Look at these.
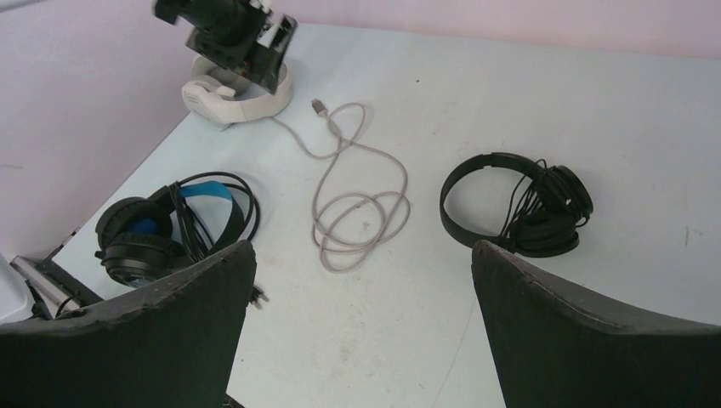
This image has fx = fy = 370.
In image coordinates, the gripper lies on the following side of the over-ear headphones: left.
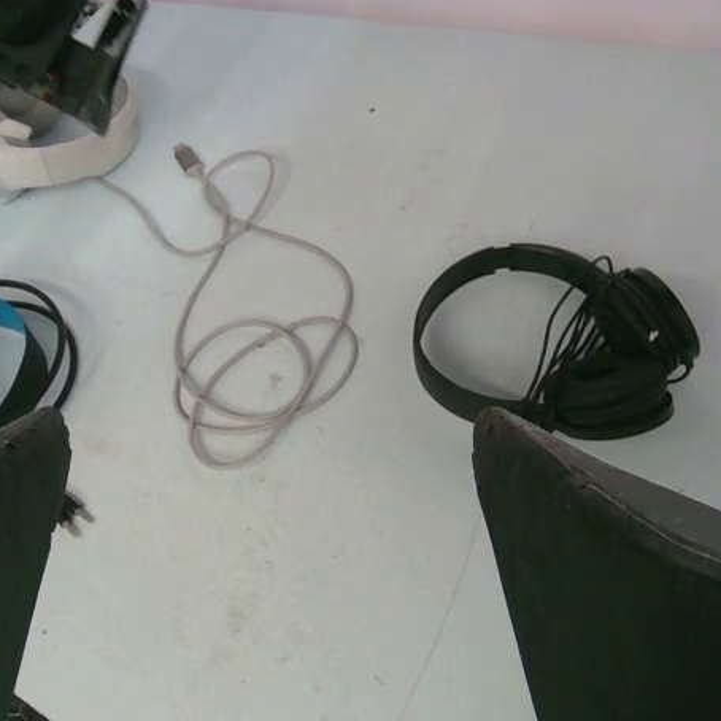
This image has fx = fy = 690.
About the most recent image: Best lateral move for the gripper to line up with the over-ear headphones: right.
